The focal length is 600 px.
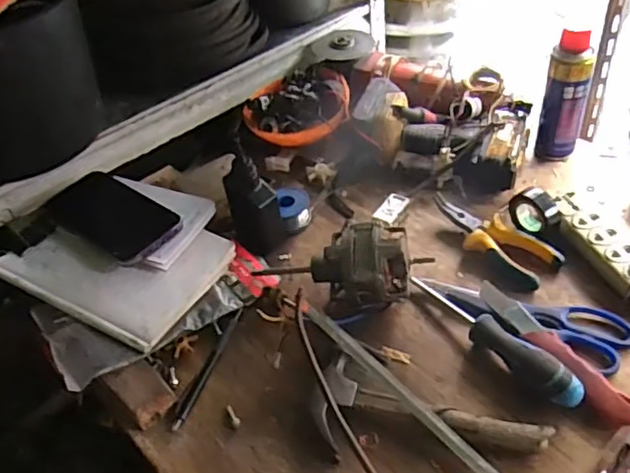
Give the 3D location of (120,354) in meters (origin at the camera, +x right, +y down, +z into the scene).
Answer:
(-0.182, 0.111, 0.566)

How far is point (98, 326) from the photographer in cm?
58.7

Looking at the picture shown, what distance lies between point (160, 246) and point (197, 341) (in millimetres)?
106

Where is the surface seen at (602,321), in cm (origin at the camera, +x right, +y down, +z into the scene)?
(28.3, 8.4, 58.0)

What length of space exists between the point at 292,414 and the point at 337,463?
0.061m

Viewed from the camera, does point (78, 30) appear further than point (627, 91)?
No

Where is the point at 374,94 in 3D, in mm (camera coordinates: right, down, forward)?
(79, -187, 786)

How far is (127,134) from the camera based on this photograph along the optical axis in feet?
2.516

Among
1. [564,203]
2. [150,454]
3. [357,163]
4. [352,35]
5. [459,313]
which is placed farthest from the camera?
[352,35]

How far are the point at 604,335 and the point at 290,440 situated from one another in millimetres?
312

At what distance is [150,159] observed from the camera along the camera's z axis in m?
0.807

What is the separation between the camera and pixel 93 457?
820 mm

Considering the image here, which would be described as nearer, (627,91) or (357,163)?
(357,163)

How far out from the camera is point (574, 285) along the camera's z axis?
2.022 feet

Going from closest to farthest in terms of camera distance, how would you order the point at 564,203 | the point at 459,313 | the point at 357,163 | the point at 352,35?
the point at 459,313 < the point at 564,203 < the point at 357,163 < the point at 352,35

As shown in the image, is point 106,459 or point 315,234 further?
point 106,459

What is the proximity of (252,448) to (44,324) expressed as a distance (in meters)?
0.240

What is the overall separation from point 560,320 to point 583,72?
0.302 meters

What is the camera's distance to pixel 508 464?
1.636 feet

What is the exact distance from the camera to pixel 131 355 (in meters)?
0.568

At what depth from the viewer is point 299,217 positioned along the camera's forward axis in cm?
72.1

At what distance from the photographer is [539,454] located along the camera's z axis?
1.621 ft

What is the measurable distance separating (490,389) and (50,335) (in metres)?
0.417
